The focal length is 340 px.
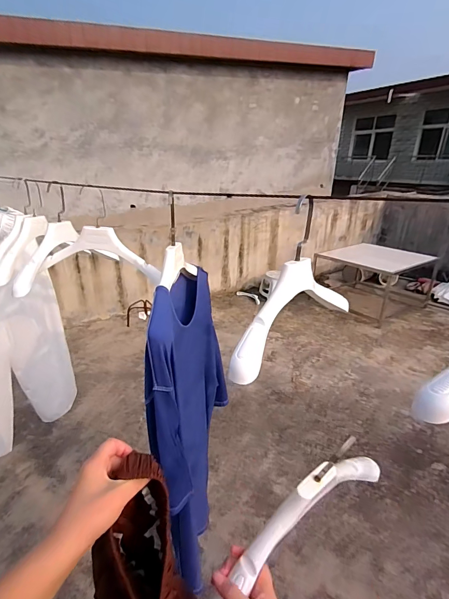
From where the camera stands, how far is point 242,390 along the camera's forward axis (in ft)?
7.930

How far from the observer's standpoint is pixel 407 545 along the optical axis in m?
1.509

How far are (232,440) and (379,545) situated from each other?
2.752 ft

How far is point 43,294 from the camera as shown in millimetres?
1306

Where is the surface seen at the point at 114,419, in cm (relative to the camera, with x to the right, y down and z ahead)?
(-74.3, 81.5, 213.8)

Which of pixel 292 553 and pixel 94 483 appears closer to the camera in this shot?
pixel 94 483

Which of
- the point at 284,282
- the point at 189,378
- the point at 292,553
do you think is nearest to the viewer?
the point at 284,282

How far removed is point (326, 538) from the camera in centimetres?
151.4

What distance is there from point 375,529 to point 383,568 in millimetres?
216

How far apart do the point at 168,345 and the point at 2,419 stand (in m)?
1.138

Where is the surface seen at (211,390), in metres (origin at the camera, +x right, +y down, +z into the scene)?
(-0.045, 0.278, 0.993)

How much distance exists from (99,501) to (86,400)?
7.056ft

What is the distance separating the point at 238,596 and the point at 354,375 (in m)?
2.532

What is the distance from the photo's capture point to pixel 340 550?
147.3 centimetres

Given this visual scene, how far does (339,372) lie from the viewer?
108.06 inches

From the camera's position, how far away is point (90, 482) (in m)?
0.330

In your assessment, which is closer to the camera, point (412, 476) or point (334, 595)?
point (334, 595)

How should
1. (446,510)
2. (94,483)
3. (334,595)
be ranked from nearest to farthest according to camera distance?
1. (94,483)
2. (334,595)
3. (446,510)

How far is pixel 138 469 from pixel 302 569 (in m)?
1.450

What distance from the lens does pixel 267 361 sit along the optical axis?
278.0 centimetres

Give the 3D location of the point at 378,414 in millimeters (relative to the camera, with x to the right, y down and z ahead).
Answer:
(989, 778, 2317)

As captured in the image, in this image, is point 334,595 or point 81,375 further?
point 81,375

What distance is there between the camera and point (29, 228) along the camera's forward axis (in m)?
0.845
